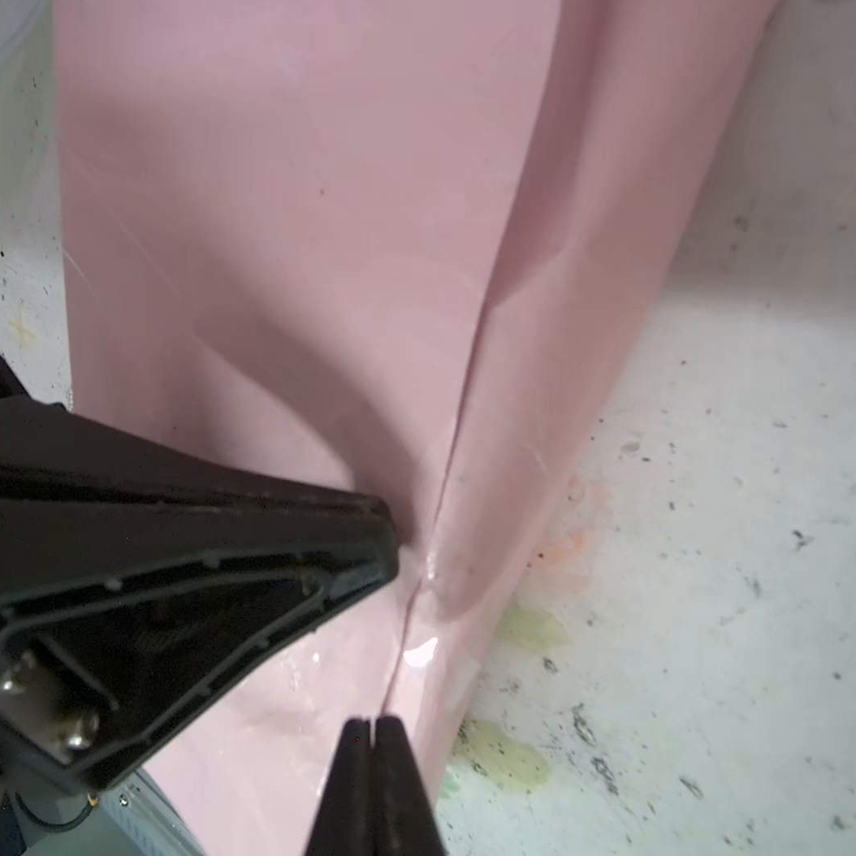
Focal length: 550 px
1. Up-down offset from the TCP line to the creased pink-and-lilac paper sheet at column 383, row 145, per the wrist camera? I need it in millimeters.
up: 87 millimetres
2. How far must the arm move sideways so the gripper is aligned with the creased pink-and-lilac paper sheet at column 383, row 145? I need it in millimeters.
right: 3 millimetres
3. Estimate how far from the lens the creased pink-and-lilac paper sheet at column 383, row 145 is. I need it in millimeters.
approximately 88 millimetres
